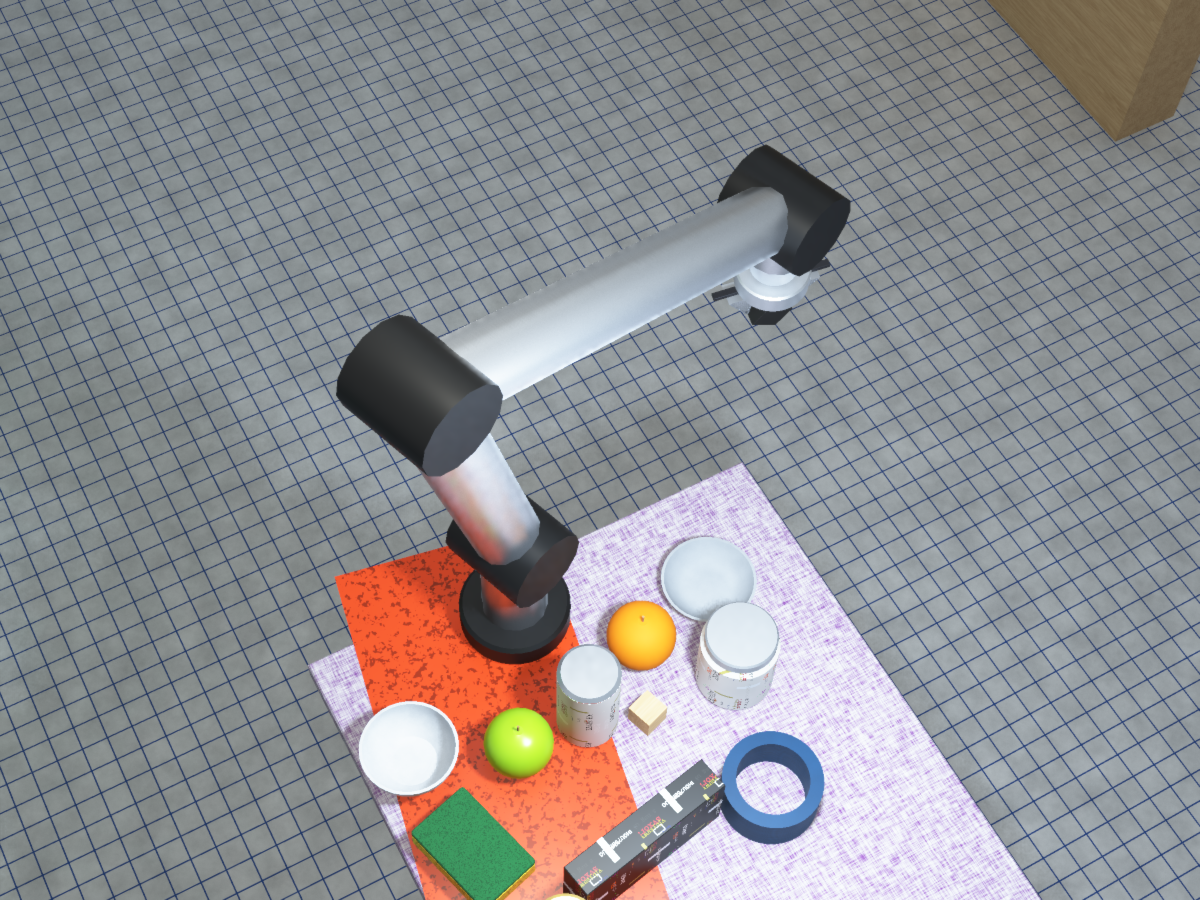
> How far is the spot at pixel <693, 205> away from the spot at pixel <421, 813>?
1) 1.77 meters
2) 0.83 meters
1)
> Length of the straight line joining the box at <646, 836> and the cube at <647, 713>?
1) 0.10 meters
2) 0.17 meters
2)
> I'm wondering how far the spot at pixel <495, 753> is from the bowl at <408, 748>.
1) 0.11 meters
2) 0.06 meters
1)
> Along the viewing direction, how far away is the cube at <647, 713>?
1) 0.94 meters
2) 0.24 meters
3) 0.47 meters
4) 1.89 meters
4)
> depth from camera for the box at <646, 836>
1) 1.04 meters
2) 1.75 meters
2)
> The bowl at <408, 748> and the spot at pixel <682, 33>: which of them is farther from the lens?
1) the bowl at <408, 748>
2) the spot at pixel <682, 33>
2)
